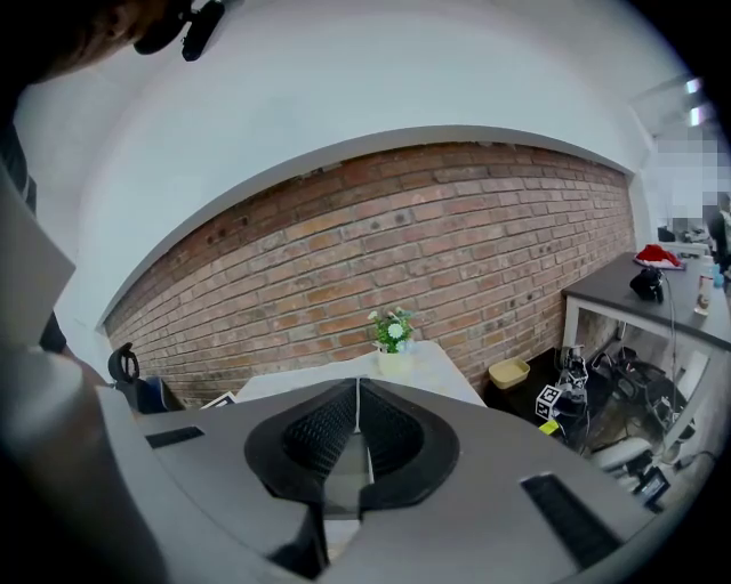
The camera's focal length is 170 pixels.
Measure how far pixel x=406, y=295 and pixel x=358, y=268 are from each other. Use m. Tell me briefly. About 0.189 m apart.
Where along the depth axis is pixel x=230, y=178, counting from the camera in m? Tell me briefly. Depth: 0.389 m.
How far is pixel x=358, y=268 from me, looking through this camera in m? Tell me briefly. Its depth is about 0.572 m.
How far away from the viewer does pixel x=409, y=253 sit in m? Tell me briefly. Depth: 0.558 m.
Quick one: depth of pixel x=215, y=244 in m? Tell me briefly. 0.568 m.
Tell me the distance from the viewpoint to pixel x=406, y=295. Use m. Tell me briefly. The depth is 0.583 m.
